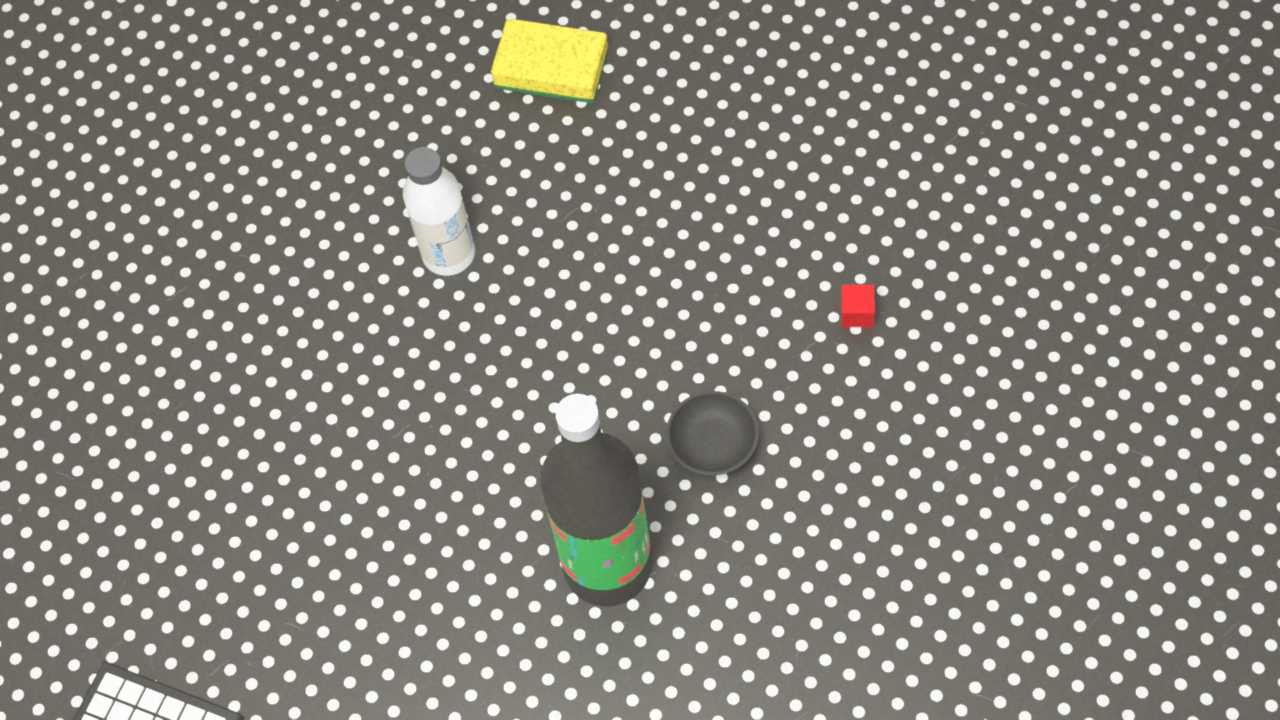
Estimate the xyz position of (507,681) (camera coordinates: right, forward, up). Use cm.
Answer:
(-10.9, 172.8, -26.5)

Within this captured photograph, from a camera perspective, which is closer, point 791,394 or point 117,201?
point 791,394

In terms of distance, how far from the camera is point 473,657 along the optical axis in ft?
5.704

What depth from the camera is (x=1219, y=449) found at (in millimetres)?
1782

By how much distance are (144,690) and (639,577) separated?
41.8 cm

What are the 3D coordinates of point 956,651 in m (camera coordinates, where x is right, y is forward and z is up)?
(0.259, 1.716, -0.239)

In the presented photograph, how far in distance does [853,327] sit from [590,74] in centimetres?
35.0

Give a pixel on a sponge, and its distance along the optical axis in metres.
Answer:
[550, 60], 1.967 metres

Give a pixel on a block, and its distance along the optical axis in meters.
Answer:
(857, 306), 1.832 meters

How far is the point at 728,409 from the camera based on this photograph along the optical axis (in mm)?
1816

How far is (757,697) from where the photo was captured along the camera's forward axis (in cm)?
170.9

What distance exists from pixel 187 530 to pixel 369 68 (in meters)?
0.490

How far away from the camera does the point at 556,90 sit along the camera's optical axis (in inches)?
77.48

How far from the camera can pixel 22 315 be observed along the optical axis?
6.266 ft

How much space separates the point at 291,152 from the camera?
1972 mm

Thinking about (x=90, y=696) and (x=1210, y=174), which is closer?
(x=90, y=696)

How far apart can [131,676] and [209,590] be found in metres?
0.097

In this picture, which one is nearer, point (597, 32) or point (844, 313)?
point (844, 313)

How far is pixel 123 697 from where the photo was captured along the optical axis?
5.653 feet
